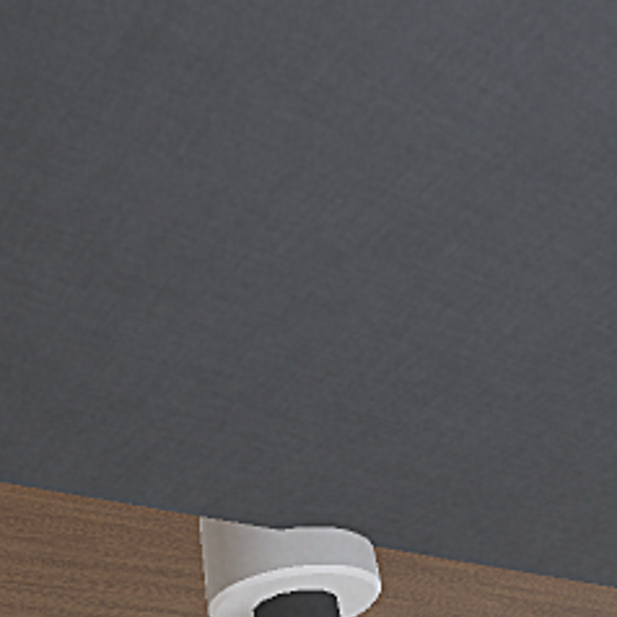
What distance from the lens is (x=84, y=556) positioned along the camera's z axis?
244.1cm

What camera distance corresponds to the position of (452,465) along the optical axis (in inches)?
15.12

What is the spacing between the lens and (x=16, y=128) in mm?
206

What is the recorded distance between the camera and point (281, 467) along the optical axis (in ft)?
1.184

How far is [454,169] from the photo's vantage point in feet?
0.799

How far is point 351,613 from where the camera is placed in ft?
1.476

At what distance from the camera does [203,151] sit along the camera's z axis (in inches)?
8.75

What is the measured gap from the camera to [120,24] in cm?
19.0
